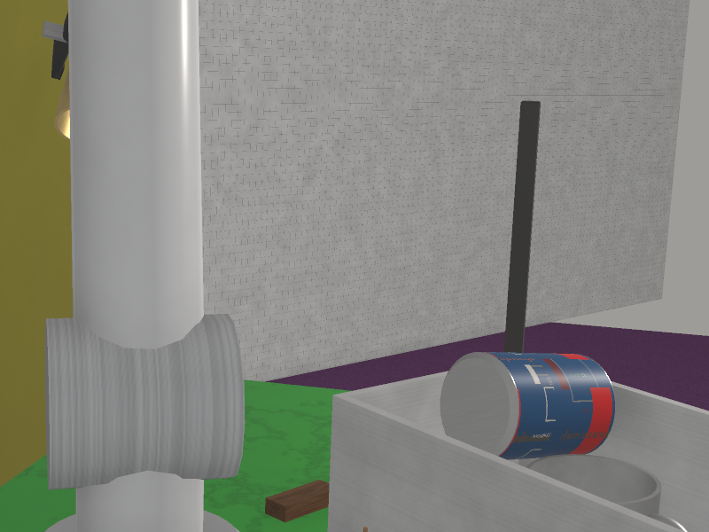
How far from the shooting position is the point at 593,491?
81.8 cm

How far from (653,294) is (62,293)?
5.13m

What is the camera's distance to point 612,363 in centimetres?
476.4

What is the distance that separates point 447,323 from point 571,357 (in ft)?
13.54

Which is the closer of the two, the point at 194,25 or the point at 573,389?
the point at 194,25

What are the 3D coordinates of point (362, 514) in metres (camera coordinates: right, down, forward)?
(0.006, 0.171, 0.797)

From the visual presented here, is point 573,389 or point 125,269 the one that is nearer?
point 125,269

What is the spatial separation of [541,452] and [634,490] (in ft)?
0.23

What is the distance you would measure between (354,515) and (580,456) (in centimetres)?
16.4

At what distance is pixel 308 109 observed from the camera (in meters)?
4.23

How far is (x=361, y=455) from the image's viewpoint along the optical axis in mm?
793

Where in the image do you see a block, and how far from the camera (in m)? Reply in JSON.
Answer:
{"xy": [298, 501], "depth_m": 0.895}

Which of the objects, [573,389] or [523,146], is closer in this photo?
[573,389]

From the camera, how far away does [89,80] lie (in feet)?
2.33

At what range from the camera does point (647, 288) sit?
5.94 metres

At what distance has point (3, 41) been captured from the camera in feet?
3.43

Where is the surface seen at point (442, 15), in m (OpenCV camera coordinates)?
(0.351, -0.998, 4.615)

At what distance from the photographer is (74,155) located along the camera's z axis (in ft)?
2.37
